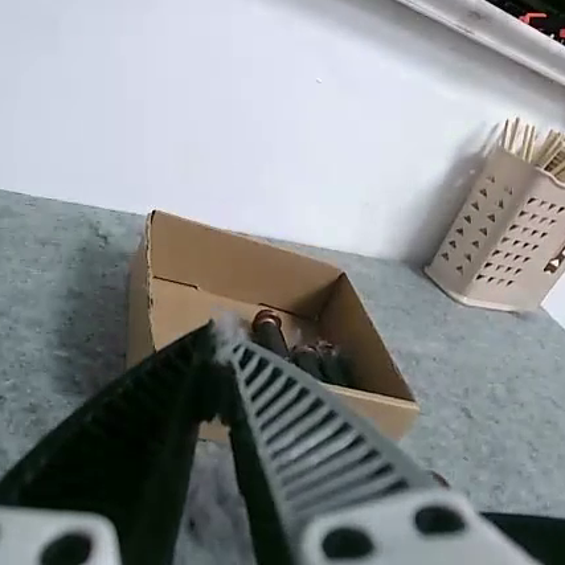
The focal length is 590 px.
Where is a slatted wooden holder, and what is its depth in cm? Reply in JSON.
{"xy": [518, 228], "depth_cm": 60.3}
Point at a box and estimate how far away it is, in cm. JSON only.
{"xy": [167, 308], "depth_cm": 40.4}
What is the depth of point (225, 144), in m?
0.517
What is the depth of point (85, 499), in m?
0.082
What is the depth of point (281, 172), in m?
0.555
